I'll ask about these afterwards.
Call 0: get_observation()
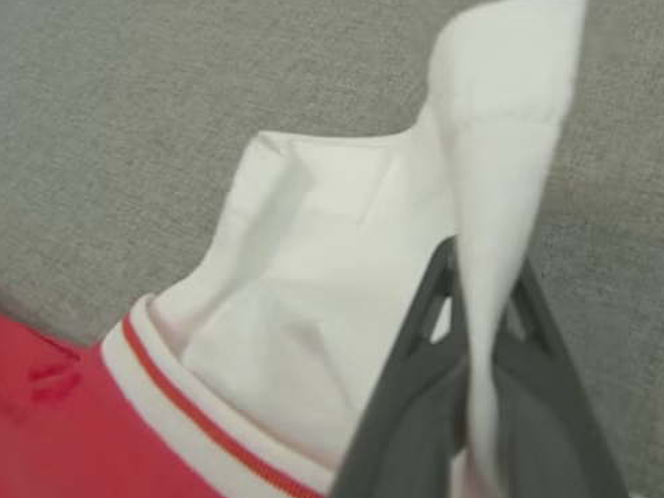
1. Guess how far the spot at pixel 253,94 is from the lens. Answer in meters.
It's 0.224m away.
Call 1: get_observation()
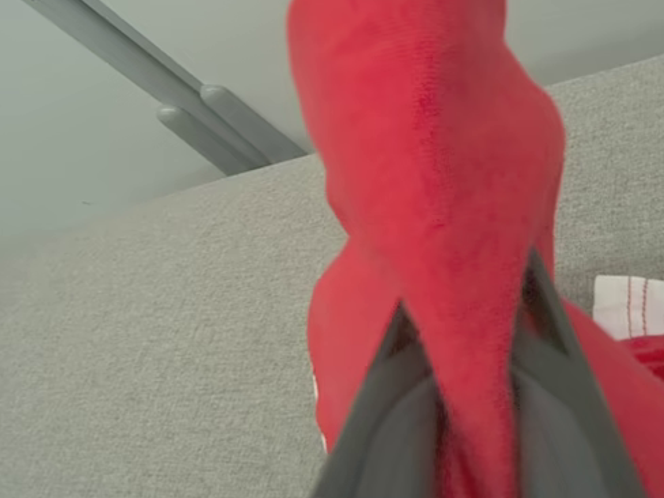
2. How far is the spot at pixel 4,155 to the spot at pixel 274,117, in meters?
Roughly 0.448m.
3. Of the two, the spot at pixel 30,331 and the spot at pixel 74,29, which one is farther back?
The spot at pixel 74,29 is further.
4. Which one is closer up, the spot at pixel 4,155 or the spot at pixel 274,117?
The spot at pixel 274,117, by the look of it.
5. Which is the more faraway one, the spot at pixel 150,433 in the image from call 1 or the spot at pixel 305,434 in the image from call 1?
The spot at pixel 150,433 in the image from call 1.
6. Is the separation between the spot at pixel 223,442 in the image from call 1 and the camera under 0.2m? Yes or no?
No
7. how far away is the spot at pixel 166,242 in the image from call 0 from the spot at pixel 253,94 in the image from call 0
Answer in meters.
It's about 0.056m.
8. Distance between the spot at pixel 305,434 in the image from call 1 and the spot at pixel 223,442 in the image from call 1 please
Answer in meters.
Around 0.040m.
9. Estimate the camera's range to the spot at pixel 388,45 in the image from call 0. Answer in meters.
Its depth is about 0.208m.
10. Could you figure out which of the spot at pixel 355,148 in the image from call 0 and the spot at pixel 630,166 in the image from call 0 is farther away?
My answer is the spot at pixel 355,148 in the image from call 0.
